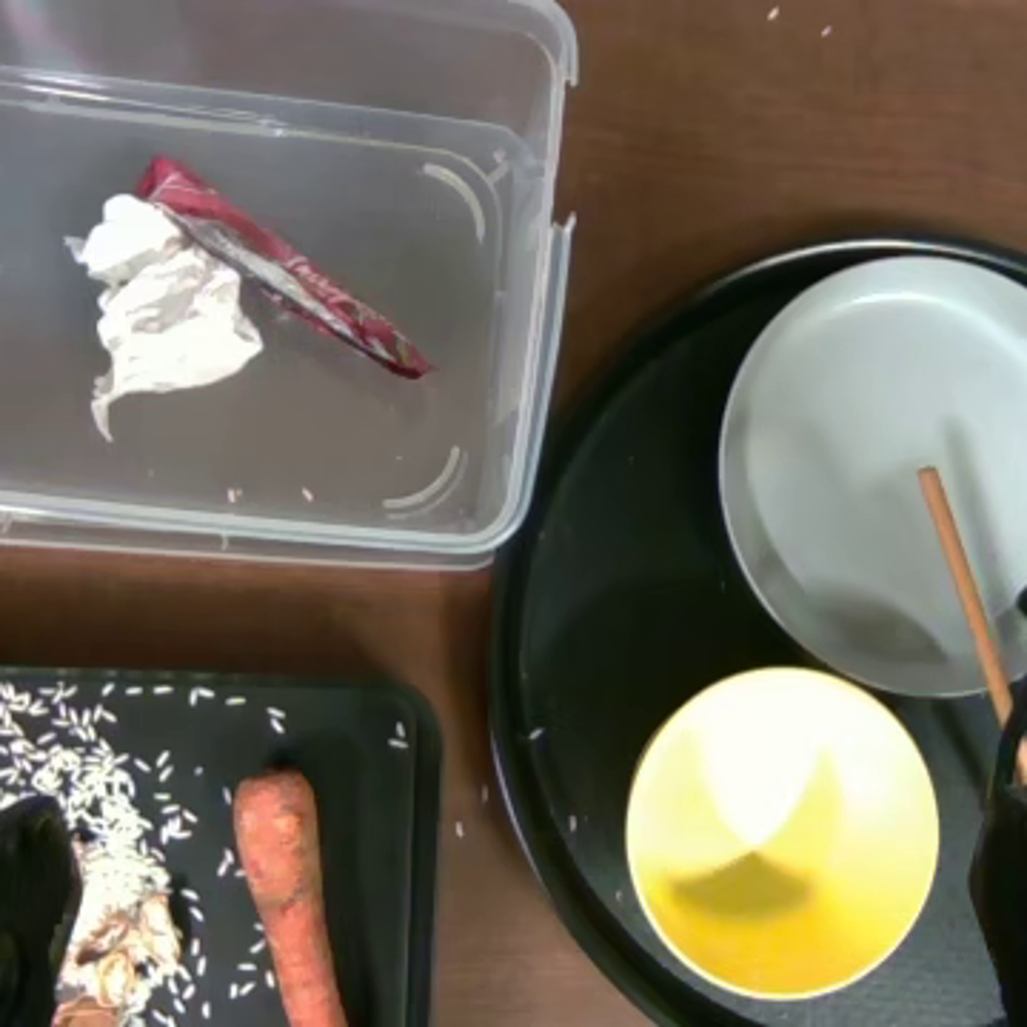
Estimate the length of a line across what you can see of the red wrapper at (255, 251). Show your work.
Physical span ≈ 13.0 cm
Edges: (147, 172), (420, 374)
Span in pixels = sqrt((420 - 147)^2 + (374 - 172)^2) = 340 px
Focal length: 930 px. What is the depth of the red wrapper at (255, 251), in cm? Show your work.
Distance from the camera = focal length * physical span / span in pixels = 930 * 13.0 / 340 = 35.6 cm
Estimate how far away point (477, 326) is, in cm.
39.2
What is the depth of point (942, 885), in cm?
39.3
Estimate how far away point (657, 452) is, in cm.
39.7
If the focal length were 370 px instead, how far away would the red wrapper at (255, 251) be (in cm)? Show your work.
Distance from the camera = focal length * physical span / span in pixels = 370 * 13.0 / 340 = 14.1 cm
